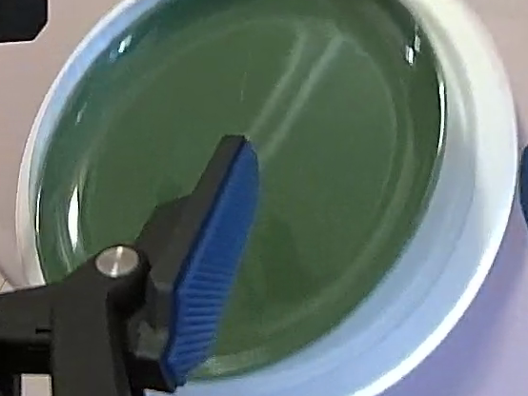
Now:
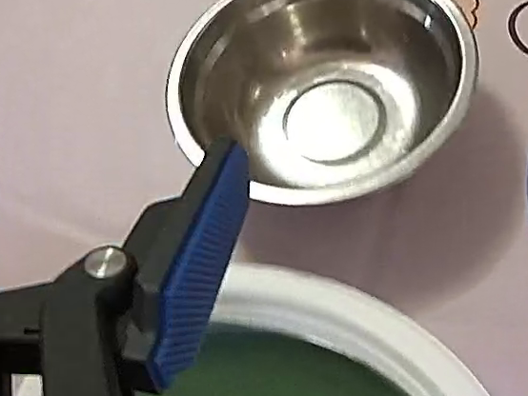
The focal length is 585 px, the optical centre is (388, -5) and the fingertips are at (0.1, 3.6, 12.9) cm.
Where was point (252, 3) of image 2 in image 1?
out of view
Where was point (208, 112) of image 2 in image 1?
out of view
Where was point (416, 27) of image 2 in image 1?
out of view
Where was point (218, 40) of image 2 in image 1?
out of view
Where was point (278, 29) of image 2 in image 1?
out of view
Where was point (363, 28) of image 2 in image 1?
out of view
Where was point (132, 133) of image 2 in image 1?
out of view
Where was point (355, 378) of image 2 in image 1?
[388, 17]
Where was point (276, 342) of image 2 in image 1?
out of view
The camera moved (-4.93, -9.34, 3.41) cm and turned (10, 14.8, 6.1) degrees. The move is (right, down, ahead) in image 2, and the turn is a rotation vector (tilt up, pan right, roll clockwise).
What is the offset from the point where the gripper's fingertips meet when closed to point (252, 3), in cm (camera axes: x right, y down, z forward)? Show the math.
In image 1: out of view, so can't triangulate
Depth ≈ 31.9 cm
Right of the camera ≈ -7.6 cm
Down from the camera ≈ 0.4 cm
Offset = (right, down, depth) − fingertips = (-7.6, 0.4, 31.9) − (0.1, 3.6, 12.9) = (-7.7, -3.2, 19.0) cm
Between the fingers? no
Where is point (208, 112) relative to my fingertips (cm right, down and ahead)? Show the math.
In image 1: out of view, so can't triangulate
Depth ≈ 28.1 cm
Right of the camera ≈ -9.1 cm
Down from the camera ≈ 5.9 cm
Offset = (right, down, depth) − fingertips = (-9.1, 5.9, 28.1) − (0.1, 3.6, 12.9) = (-9.2, 2.3, 15.2) cm
Between the fingers? no
